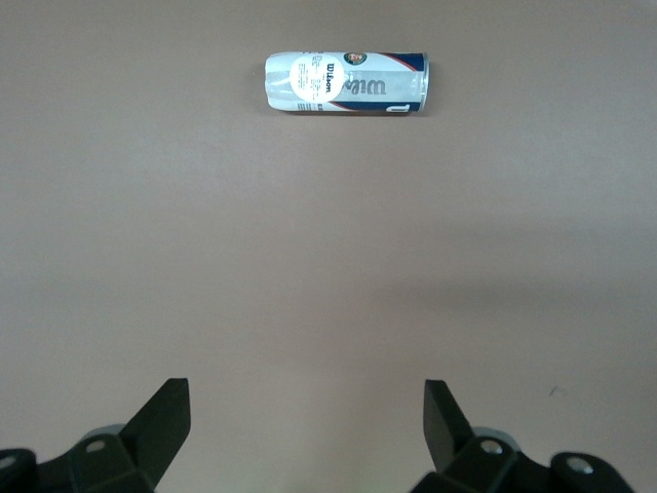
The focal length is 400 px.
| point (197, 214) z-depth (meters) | 0.614 |
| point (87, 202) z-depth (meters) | 0.618 |
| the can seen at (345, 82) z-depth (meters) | 0.508 |
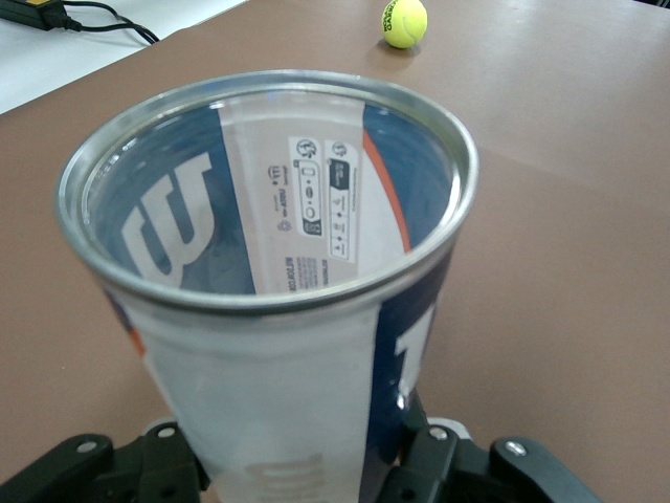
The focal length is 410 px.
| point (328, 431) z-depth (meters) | 0.095 |
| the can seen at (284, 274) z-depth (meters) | 0.172 |
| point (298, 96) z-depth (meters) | 0.136 |
